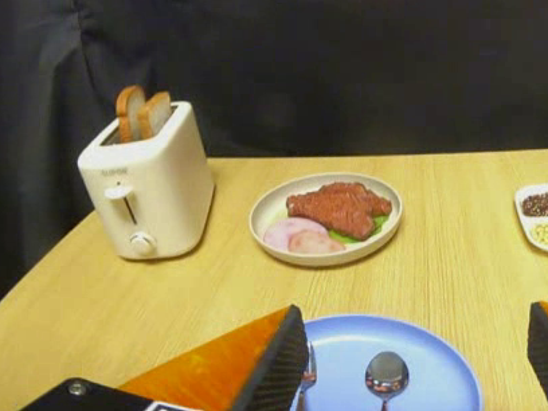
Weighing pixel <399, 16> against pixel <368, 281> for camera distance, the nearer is pixel <368, 281>.
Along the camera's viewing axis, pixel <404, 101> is 74.1 centimetres out.
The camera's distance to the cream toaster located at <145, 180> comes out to 49.0 centimetres.
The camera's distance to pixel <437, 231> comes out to 51.2 centimetres.
